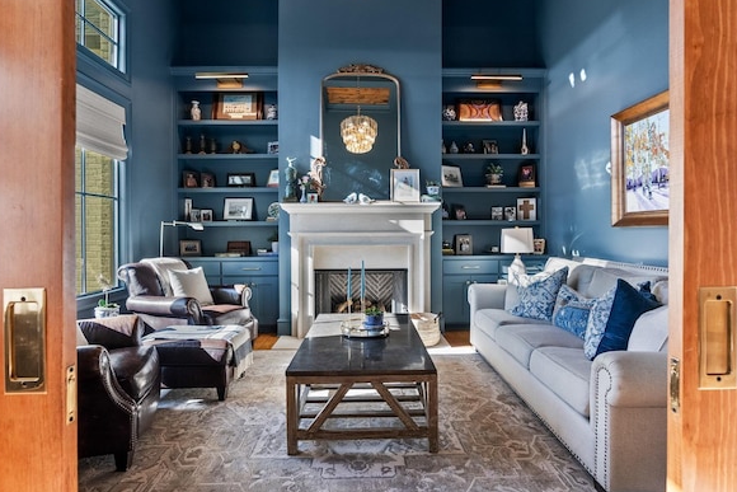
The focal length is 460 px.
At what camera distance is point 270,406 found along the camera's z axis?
3.15 metres

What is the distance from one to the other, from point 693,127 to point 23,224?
940 millimetres

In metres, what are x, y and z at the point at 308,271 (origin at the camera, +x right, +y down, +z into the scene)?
(-0.70, 0.29, 5.31)

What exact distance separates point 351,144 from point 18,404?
483 cm

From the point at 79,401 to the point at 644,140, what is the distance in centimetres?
408

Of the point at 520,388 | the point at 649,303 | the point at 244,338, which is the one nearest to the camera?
the point at 649,303

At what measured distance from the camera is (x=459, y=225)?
19.4 feet

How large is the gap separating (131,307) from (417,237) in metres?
3.00

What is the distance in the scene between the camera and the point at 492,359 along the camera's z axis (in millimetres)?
3794

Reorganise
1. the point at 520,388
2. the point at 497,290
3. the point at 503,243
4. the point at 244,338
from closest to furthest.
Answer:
the point at 520,388
the point at 244,338
the point at 497,290
the point at 503,243

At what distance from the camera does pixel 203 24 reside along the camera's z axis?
5876 mm

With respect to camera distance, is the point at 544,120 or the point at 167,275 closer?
the point at 167,275

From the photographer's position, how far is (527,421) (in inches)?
112

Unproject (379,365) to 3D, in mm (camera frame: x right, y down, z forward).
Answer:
(59, 642, 2470)

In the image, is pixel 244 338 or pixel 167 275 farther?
pixel 167 275

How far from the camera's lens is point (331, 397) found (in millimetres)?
2517

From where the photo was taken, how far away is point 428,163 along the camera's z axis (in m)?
5.43

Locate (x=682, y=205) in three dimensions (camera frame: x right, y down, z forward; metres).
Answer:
(0.44, -0.06, 0.64)

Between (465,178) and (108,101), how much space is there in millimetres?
4095

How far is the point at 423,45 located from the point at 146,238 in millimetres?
3831

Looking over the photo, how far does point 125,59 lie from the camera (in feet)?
14.7

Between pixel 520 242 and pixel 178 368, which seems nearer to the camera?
pixel 178 368

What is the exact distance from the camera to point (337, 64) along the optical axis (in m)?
5.35
